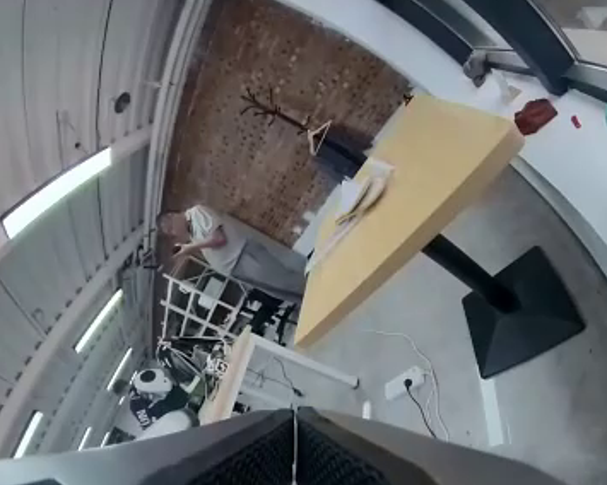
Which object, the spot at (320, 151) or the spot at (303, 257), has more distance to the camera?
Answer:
The spot at (303, 257).
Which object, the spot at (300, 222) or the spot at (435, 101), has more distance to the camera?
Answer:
The spot at (300, 222).
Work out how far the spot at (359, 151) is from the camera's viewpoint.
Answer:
Roughly 9.3 feet.
